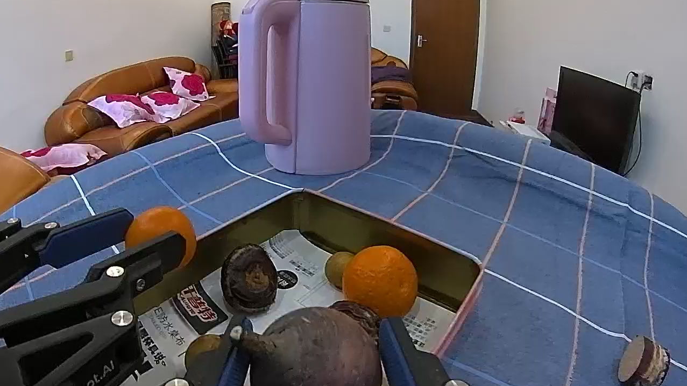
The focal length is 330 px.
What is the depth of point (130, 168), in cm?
34.2
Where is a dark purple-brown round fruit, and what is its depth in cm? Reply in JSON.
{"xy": [314, 364], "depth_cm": 8.4}
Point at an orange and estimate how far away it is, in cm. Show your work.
Position in the image: (380, 279)
Endpoints: (349, 262), (416, 297)
Size in pixels = √((416 − 349)² + (297 − 262)²) = 76 px
Real size ≈ 4.3 cm
Distance from the camera = focal length × real size / size in pixels = 330 × 4.3 / 76 = 18.7 cm
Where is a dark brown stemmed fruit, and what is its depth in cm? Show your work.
Position in the image: (248, 274)
Endpoints: (220, 280), (276, 278)
Size in pixels = √((276 − 220)² + (280 − 278)²) = 56 px
Real size ≈ 3.5 cm
Distance from the camera = focal length × real size / size in pixels = 330 × 3.5 / 56 = 20.6 cm
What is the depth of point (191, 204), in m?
0.32
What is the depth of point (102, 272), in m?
0.10
